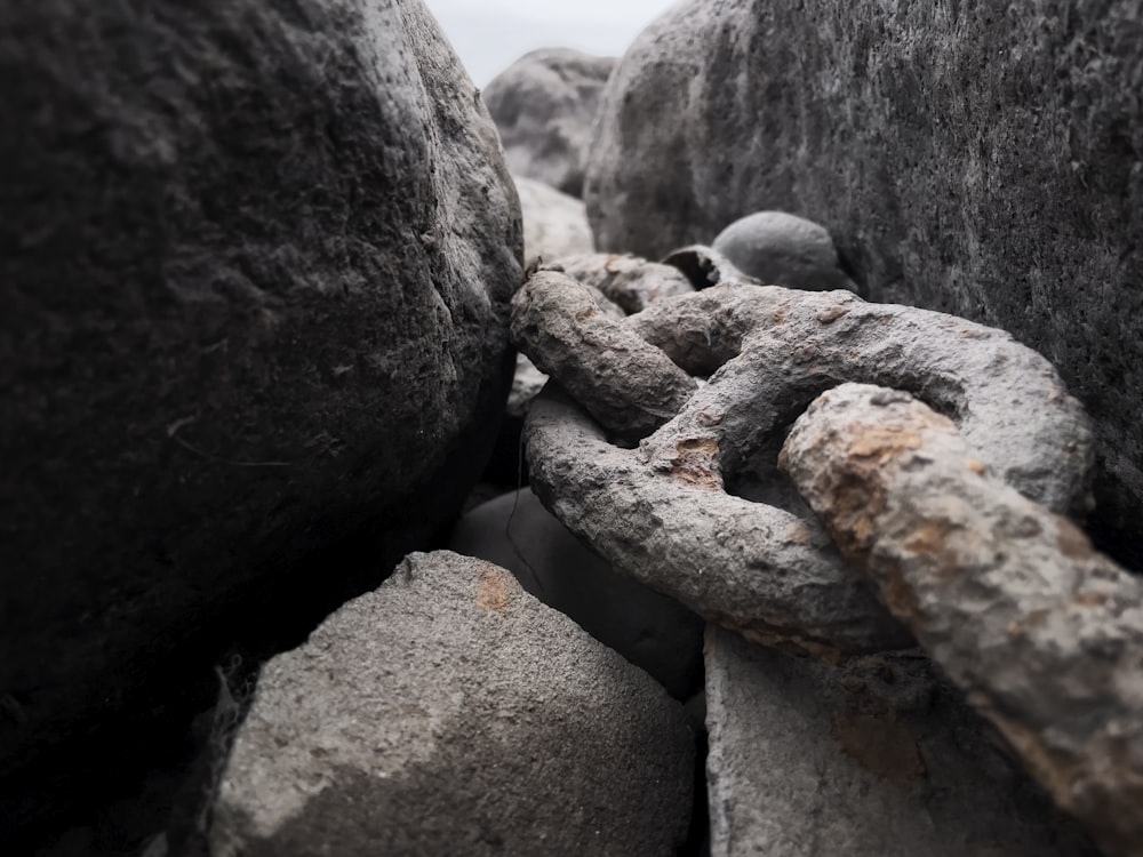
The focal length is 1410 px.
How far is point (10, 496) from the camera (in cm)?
64.5
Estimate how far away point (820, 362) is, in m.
0.83
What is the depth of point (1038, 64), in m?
0.77
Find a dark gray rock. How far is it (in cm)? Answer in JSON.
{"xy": [585, 587], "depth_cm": 91.4}
